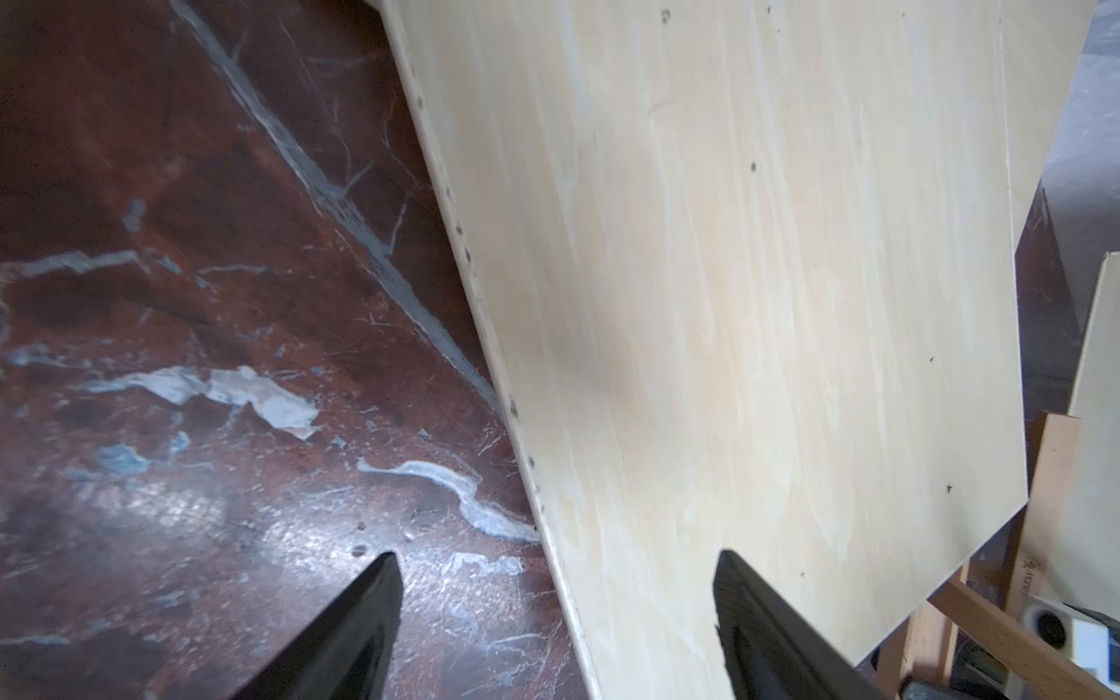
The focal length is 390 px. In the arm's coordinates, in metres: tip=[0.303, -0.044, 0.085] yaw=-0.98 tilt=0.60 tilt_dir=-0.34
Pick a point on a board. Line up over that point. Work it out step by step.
Board: pixel (732, 202)
Going straight down, the gripper lands at: (470, 460)
Error right in the picture: about 0.087 m
Error up in the picture: about 0.094 m
Picture right, in the arm's axes = (cos(yaw), sin(yaw)) = (cos(-0.98), sin(-0.98)) = (0.557, -0.830)
Picture up, in the arm's axes = (-sin(yaw), cos(yaw)) = (0.830, 0.557)
Move = error right * picture right + error up * picture up = 0.087 * (0.557, -0.830) + 0.094 * (0.830, 0.557) = (0.126, -0.020) m
Goal = tip + move = (0.303, -0.044) + (0.126, -0.020) = (0.429, -0.064) m
Length of the move = sqrt(0.126^2 + (-0.020)^2) = 0.128 m
Lined up before the move (within 0.02 m)? 0.128 >= 0.02, so no
